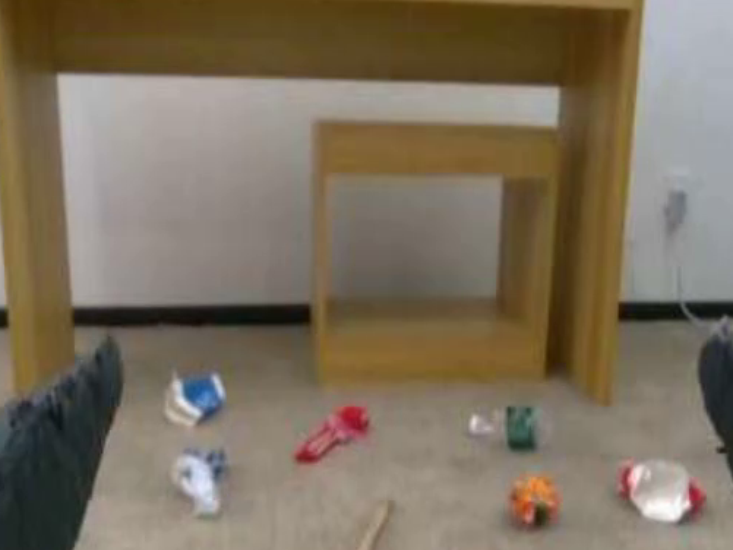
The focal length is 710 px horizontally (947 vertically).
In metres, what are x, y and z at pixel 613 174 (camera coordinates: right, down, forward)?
(0.544, -0.163, 1.581)

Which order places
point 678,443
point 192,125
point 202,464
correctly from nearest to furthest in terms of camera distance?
point 202,464, point 678,443, point 192,125

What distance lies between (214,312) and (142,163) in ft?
1.253

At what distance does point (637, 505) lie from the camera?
3.967ft

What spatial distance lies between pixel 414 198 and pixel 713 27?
1004 millimetres

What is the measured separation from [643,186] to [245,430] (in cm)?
145.7

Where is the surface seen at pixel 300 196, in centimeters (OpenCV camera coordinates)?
(-19.9, -17.1, 211.8)

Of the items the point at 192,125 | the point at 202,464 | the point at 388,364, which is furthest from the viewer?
the point at 192,125

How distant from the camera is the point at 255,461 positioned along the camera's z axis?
1331 millimetres

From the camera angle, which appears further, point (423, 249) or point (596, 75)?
point (423, 249)

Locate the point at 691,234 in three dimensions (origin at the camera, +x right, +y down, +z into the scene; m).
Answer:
(1.046, -0.093, 2.295)

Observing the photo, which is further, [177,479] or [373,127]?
[373,127]

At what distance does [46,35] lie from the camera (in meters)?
1.656

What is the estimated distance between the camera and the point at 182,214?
2079 millimetres

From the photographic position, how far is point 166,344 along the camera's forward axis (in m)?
1.941

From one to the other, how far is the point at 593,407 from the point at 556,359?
0.776ft

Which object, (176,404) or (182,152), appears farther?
(182,152)

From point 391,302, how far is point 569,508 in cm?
89.2

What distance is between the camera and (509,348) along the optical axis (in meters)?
1.754

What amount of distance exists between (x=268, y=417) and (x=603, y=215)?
83.5 cm

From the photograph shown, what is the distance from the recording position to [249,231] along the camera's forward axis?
2109 mm

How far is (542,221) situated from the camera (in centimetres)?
174.1

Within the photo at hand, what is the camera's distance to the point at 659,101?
2.233 m
